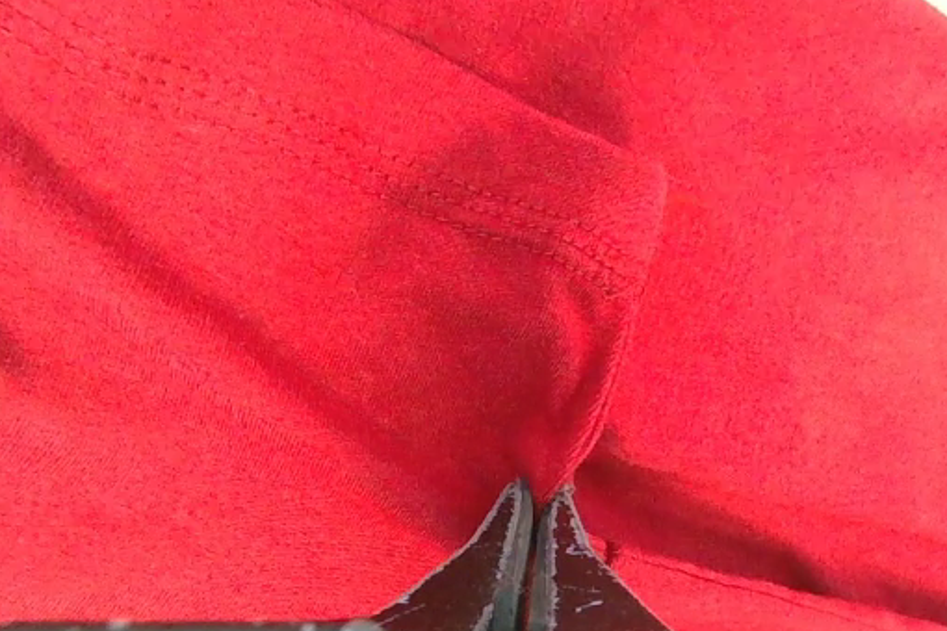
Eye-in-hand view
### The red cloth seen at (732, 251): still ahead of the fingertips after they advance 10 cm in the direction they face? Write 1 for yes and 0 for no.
0

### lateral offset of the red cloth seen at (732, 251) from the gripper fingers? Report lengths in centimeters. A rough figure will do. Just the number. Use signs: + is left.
-4

